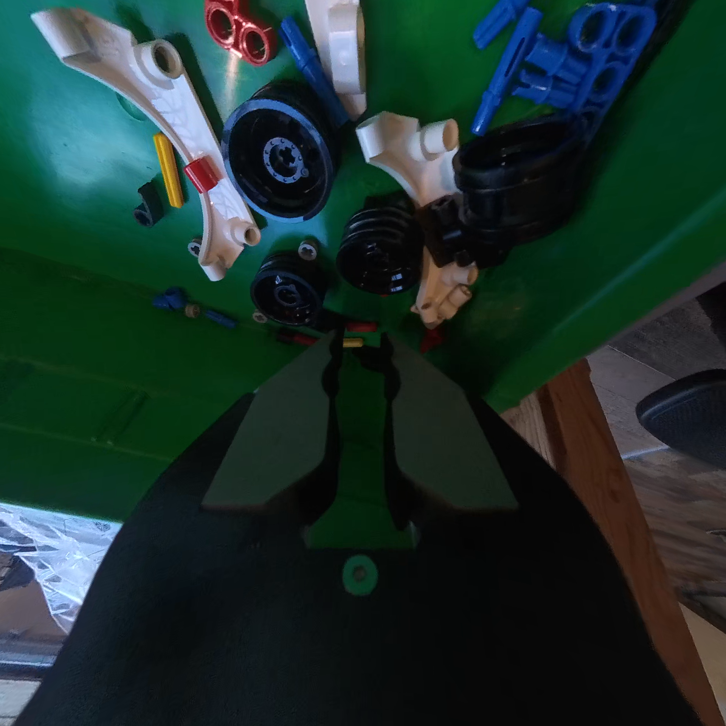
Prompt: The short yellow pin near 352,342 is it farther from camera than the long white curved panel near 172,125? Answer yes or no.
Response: Yes

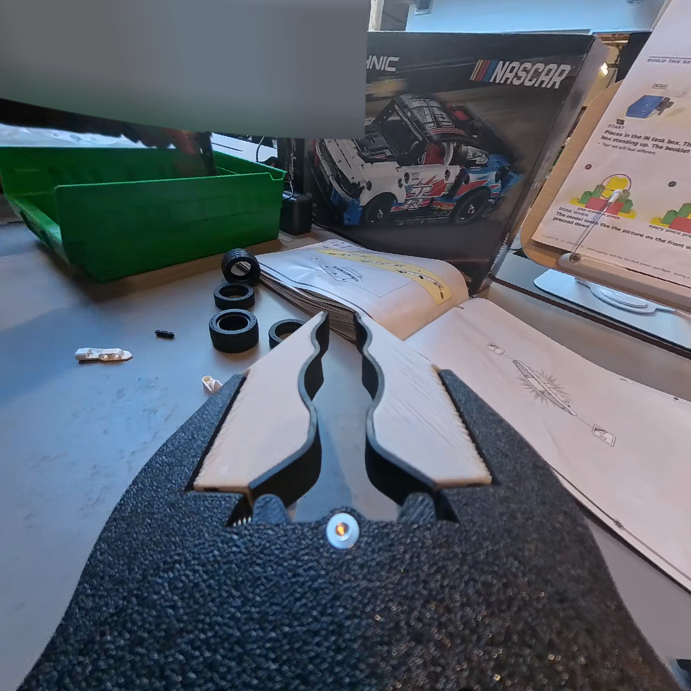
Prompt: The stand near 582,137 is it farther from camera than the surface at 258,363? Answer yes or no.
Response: Yes

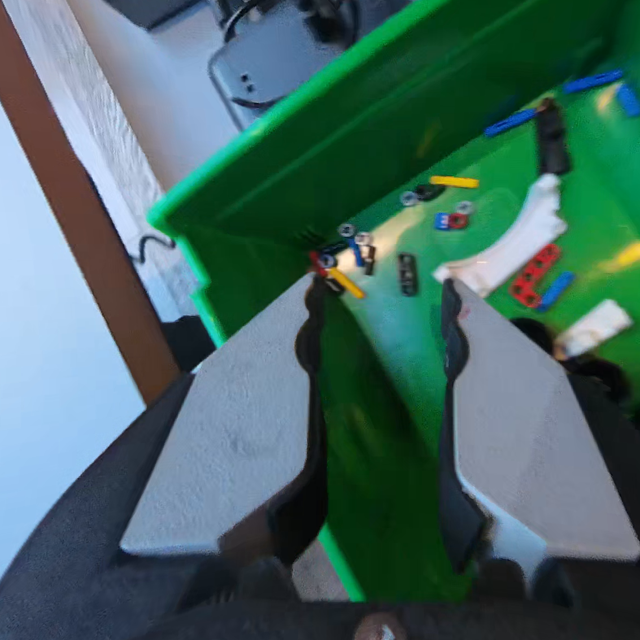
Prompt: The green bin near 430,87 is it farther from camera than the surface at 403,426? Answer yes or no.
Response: No

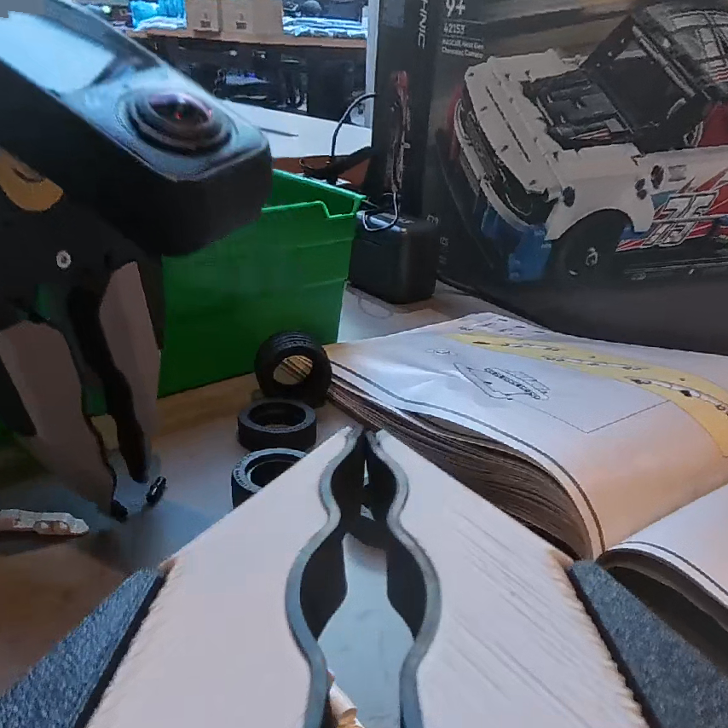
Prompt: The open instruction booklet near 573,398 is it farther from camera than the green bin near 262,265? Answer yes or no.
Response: No

